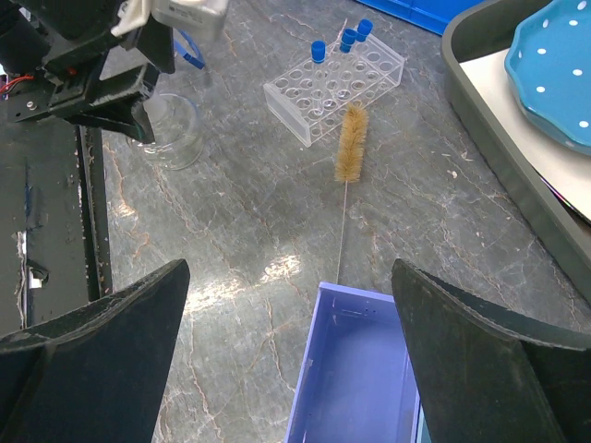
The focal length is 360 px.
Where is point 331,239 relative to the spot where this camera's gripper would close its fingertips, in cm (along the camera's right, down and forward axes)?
(3.7, -0.5, 19.0)

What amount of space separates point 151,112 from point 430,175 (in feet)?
0.896

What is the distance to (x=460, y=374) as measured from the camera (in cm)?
9.1

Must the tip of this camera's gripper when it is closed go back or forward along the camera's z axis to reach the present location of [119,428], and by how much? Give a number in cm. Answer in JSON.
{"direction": "back", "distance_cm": 5.8}

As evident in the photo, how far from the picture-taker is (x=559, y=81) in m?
0.322

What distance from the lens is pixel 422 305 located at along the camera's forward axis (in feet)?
0.383

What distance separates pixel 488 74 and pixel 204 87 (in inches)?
12.35

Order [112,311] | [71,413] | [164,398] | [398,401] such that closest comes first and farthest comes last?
[71,413]
[112,311]
[398,401]
[164,398]

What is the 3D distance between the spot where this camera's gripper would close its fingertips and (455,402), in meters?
0.076

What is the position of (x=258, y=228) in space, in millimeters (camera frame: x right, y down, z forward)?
(-35, 6, 353)

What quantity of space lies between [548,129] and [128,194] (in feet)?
1.330

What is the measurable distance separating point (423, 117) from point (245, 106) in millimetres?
199

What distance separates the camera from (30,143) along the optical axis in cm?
43.1

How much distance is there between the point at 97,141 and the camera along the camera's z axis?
0.427 metres

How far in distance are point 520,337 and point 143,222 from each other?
0.360 metres

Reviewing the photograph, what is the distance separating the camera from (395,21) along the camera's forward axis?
446 millimetres

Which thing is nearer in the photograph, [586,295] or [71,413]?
[71,413]

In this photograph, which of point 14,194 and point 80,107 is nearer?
point 80,107

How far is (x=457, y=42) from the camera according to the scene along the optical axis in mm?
356

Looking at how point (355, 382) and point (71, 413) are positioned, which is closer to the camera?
point (71, 413)

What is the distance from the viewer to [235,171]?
0.383 m

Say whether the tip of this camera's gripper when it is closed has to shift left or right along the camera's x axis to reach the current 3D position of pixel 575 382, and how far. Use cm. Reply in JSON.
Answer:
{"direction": "right", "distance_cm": 4.5}

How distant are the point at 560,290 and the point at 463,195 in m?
0.111

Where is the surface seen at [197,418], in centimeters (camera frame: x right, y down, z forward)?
(-7.8, 15.9, 29.0)

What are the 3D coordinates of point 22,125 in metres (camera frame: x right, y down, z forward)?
(-0.337, -0.120, 0.444)

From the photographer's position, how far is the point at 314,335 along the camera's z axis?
0.809ft

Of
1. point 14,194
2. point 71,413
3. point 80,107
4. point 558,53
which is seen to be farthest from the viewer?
point 14,194
